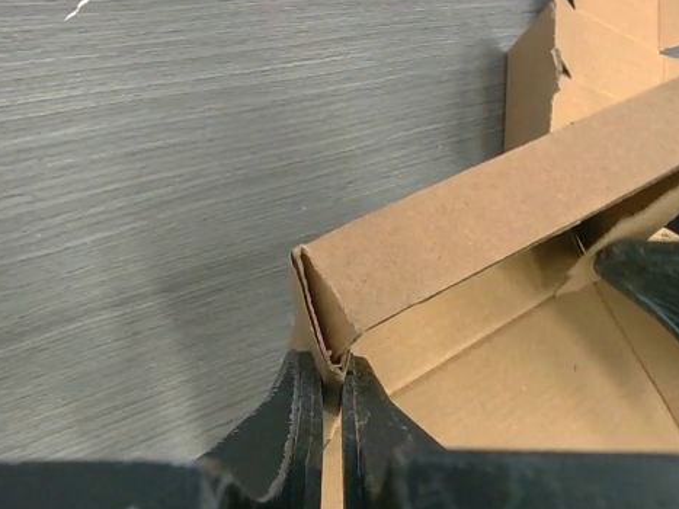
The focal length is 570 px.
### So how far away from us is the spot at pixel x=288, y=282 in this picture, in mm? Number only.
307

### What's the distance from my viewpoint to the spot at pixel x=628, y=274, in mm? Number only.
178

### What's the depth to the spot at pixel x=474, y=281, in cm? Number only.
20.7

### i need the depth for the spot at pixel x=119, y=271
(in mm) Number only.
269

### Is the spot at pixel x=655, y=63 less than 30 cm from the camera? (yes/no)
no

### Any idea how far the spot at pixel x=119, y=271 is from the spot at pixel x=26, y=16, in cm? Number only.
12.4

